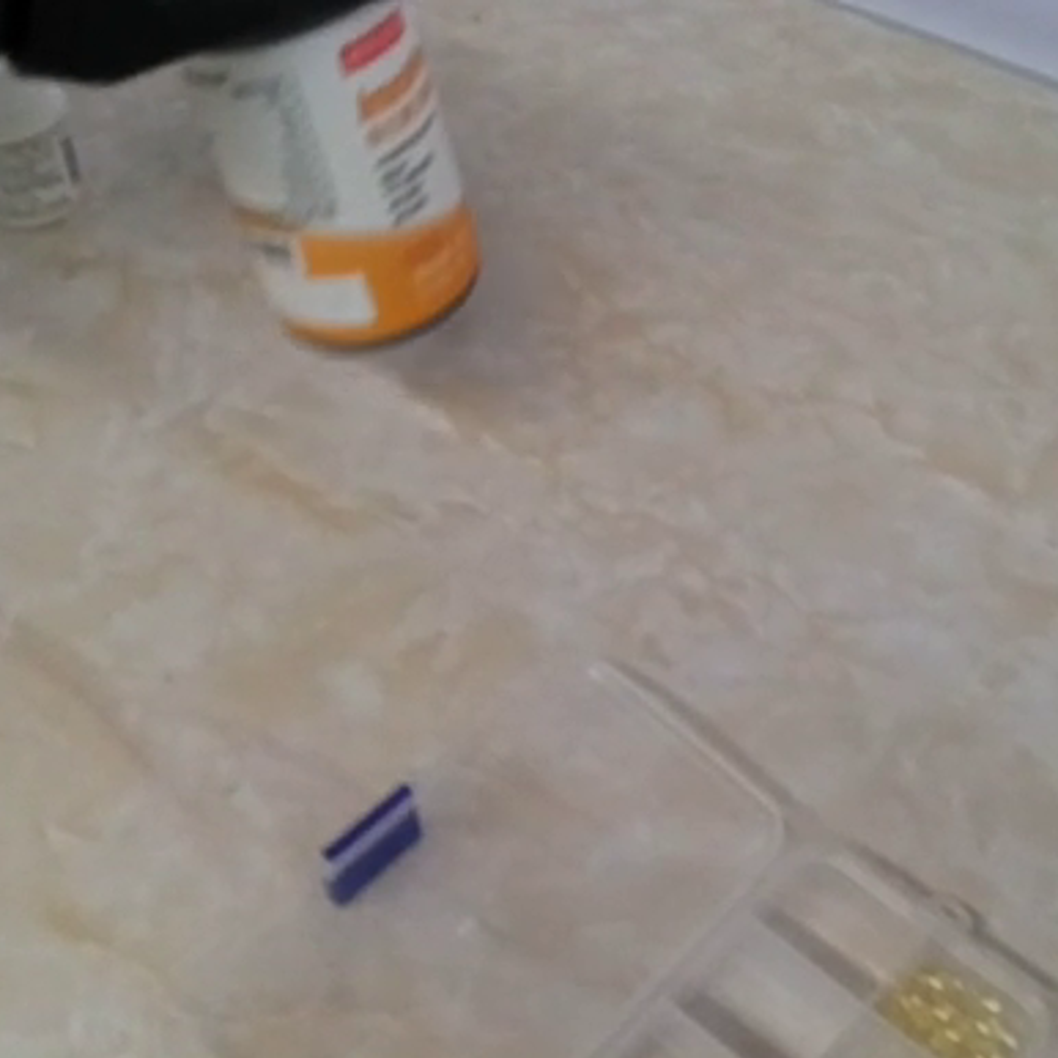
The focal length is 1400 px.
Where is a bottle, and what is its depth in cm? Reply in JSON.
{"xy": [322, 116], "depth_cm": 28.2}
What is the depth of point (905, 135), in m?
0.47
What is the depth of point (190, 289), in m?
0.42
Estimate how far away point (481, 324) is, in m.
0.41
